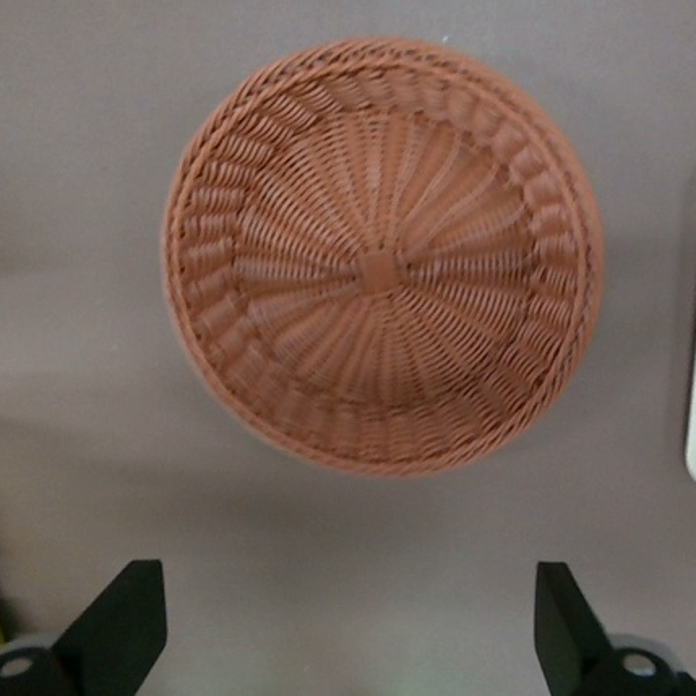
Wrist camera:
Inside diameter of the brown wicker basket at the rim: 27.2 centimetres
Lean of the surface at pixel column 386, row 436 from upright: 35°
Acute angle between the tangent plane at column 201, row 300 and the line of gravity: 29°
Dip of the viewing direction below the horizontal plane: 69°
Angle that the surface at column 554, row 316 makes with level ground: 60°
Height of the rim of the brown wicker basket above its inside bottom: 4.6 centimetres
